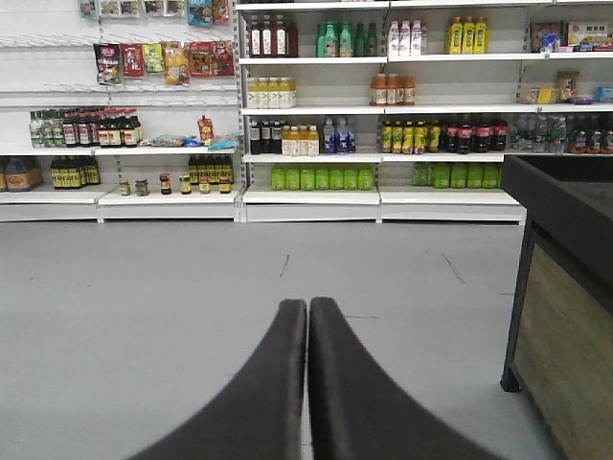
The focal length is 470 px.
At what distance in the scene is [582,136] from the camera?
279.5 cm

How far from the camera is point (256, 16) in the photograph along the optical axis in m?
2.794

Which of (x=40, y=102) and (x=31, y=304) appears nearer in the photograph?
(x=31, y=304)

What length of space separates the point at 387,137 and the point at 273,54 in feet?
2.789

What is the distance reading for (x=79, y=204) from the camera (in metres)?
3.015

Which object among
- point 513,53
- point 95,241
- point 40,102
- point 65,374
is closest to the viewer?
point 65,374

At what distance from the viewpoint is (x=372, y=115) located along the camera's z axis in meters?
3.128

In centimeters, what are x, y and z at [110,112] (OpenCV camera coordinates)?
(-123.4, -66.1, 305.6)

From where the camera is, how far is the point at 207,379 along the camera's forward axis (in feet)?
5.188

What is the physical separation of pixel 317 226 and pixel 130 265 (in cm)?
109.4

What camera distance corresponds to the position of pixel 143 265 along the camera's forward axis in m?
2.390

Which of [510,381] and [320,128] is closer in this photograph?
[510,381]

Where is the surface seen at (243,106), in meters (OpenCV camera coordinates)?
(-0.393, -0.717, 3.118)

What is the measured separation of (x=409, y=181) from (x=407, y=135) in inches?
16.97

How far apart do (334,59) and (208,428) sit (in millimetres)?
2818

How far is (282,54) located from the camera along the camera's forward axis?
2.763 meters

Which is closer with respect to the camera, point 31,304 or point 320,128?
point 31,304

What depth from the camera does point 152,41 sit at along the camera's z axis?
3.058 m

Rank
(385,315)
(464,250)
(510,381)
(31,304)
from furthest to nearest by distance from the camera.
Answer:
1. (464,250)
2. (31,304)
3. (385,315)
4. (510,381)

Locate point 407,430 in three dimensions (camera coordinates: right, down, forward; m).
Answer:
(0.014, 0.030, 0.066)

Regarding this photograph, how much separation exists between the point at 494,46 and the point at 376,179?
1086 millimetres

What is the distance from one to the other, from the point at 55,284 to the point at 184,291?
0.628 m

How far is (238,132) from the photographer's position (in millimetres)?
3226
